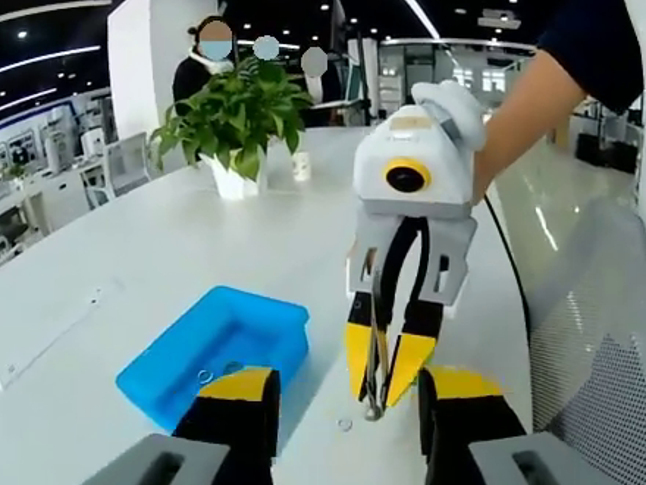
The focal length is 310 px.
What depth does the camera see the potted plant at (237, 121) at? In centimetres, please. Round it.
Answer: 56 centimetres
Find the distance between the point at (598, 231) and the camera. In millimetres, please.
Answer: 231 millimetres
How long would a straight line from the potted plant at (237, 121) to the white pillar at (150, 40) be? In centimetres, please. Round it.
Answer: 295 centimetres
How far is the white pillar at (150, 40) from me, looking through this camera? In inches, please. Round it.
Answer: 90 inches
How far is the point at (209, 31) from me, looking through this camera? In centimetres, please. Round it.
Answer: 133 centimetres
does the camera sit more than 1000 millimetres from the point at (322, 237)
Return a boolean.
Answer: false
